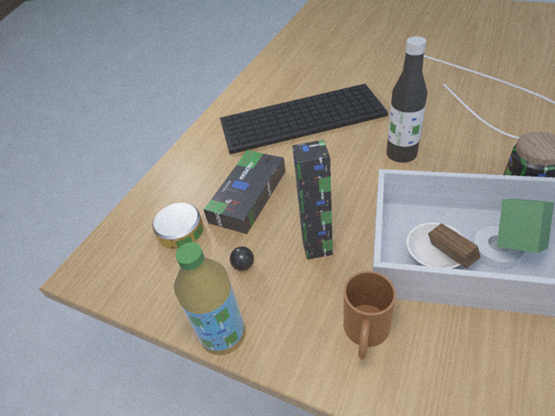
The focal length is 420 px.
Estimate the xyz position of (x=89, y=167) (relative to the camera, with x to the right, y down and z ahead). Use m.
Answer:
(-0.898, -0.194, 2.021)

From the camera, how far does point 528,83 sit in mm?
959

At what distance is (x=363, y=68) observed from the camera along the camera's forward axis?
3.563 ft

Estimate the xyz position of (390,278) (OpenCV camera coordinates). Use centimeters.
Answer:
(15.7, 9.8, 58.9)

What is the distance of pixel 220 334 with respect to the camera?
55.1 cm

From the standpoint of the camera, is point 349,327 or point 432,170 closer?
point 349,327

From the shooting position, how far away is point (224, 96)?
106.7cm

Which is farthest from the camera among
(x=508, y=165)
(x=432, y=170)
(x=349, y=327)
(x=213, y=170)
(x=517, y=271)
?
(x=213, y=170)

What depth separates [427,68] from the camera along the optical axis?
3.451 ft

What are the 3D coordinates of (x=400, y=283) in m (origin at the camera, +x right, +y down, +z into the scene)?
(0.173, 0.107, 0.593)

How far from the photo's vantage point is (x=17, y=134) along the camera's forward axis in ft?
7.539

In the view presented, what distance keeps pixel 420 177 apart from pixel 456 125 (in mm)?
269

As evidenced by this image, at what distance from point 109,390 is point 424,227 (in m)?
1.068

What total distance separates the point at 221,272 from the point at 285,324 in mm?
158

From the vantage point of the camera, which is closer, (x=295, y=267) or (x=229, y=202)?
(x=295, y=267)

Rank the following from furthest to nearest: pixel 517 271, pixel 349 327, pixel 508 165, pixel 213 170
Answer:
1. pixel 213 170
2. pixel 508 165
3. pixel 517 271
4. pixel 349 327

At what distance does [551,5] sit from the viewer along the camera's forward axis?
1.209 meters

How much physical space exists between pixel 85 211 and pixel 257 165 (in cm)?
127.8

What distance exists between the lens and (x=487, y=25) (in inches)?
46.12

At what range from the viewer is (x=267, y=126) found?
0.930 m

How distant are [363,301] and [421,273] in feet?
0.311

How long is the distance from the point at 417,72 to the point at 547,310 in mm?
408
